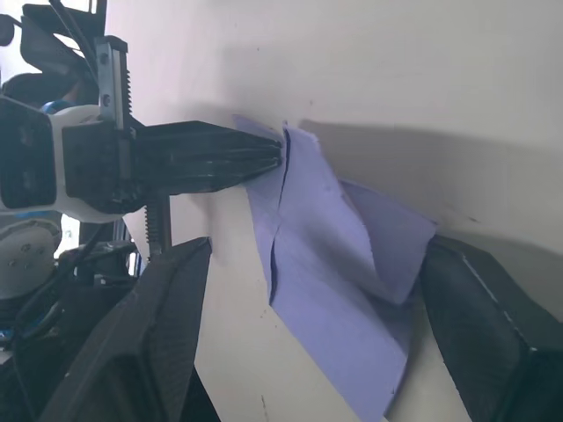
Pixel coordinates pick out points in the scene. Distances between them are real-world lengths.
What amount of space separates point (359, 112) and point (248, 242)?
91mm

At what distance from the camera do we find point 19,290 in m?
0.28

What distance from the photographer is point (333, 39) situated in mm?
128

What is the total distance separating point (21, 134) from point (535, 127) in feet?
0.61

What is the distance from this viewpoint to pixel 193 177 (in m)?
0.16

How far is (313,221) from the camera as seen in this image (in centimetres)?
12.3

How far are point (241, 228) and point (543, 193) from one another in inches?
5.35

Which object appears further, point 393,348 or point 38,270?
point 38,270

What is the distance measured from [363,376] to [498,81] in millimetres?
91

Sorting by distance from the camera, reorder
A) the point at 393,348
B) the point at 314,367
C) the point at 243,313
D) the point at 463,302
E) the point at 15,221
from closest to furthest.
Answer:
the point at 463,302
the point at 393,348
the point at 314,367
the point at 243,313
the point at 15,221

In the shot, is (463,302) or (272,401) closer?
(463,302)

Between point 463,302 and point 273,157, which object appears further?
point 273,157

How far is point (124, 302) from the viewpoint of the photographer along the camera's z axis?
0.212ft

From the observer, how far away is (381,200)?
0.10m

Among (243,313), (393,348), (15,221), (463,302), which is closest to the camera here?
(463,302)

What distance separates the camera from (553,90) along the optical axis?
7.7 cm

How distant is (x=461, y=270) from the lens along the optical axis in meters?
0.07

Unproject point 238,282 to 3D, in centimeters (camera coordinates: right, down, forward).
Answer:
(-2.3, 4.0, 18.7)

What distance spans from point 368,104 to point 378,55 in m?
0.02

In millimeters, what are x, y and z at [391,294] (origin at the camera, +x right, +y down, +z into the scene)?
(30, 24, 94)

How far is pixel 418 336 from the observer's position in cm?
9.3

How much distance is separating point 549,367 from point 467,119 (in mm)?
61

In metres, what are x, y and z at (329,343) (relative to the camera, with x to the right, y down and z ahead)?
(0.017, 0.047, 0.120)
